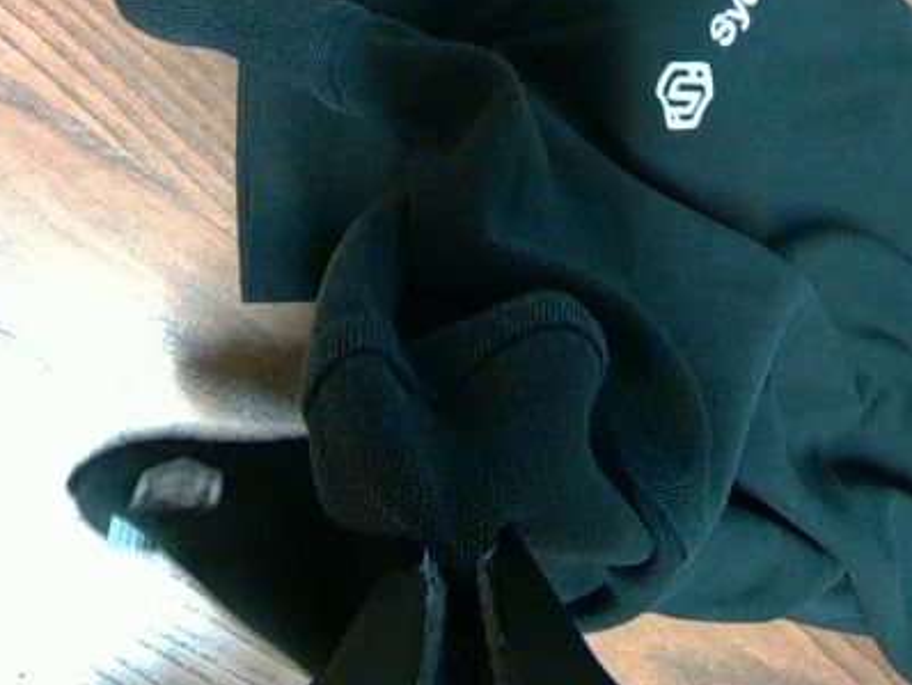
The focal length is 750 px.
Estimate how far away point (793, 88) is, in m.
0.282
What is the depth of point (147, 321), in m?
0.237
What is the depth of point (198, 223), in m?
0.242
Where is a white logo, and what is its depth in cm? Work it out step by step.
Pixel: (688, 88)
Endpoints: (685, 63), (685, 129)
Size in pixels = 129 - 63 = 66 px
Physical size: about 2.3 cm
Depth = focal length * physical size / size in pixels = 750 * 2.3 / 66 = 26.1 cm
